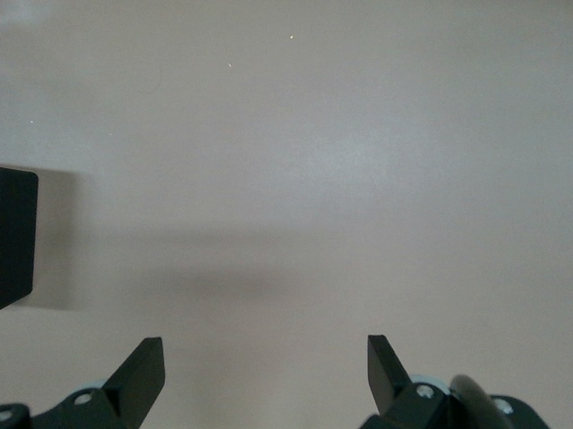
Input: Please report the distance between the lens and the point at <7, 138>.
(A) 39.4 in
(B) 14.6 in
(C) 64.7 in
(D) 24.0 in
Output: D
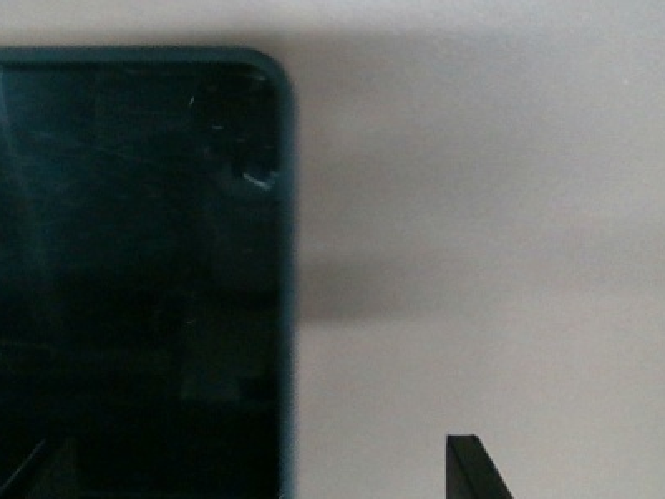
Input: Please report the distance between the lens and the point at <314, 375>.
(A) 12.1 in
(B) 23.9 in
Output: A
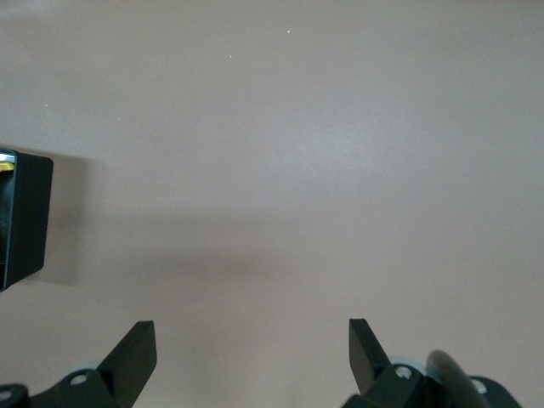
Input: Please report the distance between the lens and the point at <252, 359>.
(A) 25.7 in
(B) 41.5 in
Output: A
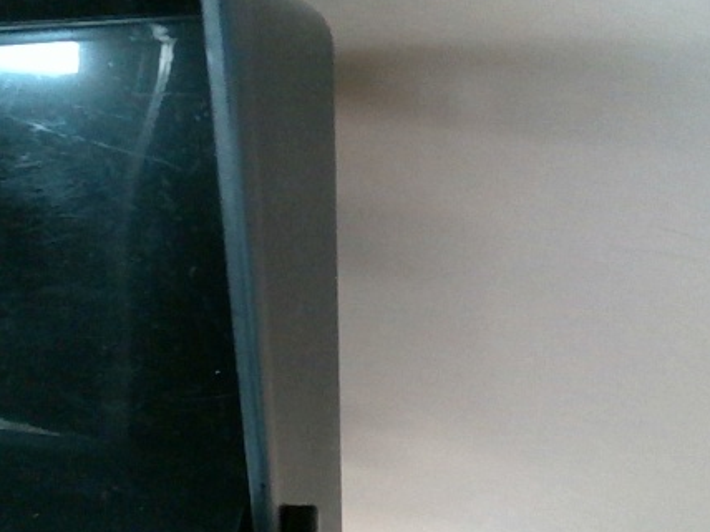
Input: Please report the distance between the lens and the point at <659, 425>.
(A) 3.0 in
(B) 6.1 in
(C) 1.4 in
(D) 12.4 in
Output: D
